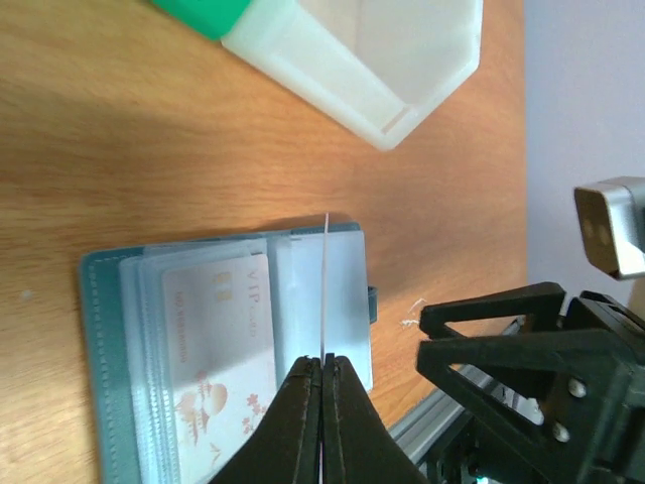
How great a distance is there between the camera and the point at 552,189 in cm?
60.1

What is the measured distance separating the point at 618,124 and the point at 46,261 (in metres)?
0.679

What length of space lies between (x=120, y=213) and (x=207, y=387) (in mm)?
76

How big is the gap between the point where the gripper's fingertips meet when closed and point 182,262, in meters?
0.081

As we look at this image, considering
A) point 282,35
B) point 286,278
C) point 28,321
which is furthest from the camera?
point 286,278

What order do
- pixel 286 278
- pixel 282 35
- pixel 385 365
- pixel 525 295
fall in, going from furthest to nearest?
1. pixel 385 365
2. pixel 525 295
3. pixel 286 278
4. pixel 282 35

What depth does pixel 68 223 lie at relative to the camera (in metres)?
0.133

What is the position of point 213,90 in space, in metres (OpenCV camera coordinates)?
(-0.047, -0.067, 0.176)

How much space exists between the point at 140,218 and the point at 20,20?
7.1 cm

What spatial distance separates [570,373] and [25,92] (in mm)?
218

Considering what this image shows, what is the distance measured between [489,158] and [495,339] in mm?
343

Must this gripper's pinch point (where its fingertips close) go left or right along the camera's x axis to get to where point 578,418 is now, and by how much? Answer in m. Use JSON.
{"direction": "right", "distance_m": 0.102}

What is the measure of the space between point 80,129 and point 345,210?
0.501 feet

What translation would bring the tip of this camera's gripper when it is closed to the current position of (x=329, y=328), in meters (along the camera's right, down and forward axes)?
(0.004, 0.013, 0.113)

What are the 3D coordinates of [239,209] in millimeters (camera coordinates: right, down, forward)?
(-38, -14, 187)

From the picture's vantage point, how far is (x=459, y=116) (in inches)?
15.33

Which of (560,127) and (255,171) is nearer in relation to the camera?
(255,171)

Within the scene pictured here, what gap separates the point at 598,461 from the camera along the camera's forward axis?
0.153 meters

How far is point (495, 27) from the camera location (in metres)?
0.475

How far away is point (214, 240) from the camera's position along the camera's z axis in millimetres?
171

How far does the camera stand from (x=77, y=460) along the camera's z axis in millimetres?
136

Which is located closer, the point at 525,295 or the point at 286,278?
the point at 286,278

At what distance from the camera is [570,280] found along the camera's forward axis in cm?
59.8

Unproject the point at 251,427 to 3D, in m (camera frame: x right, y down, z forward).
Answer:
(-0.031, 0.085, 0.178)

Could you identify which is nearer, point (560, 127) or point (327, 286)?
point (327, 286)

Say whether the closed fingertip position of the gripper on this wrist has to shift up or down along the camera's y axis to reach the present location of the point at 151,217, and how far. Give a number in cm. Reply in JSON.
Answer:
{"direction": "up", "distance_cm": 4.2}

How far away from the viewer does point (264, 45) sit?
0.151m
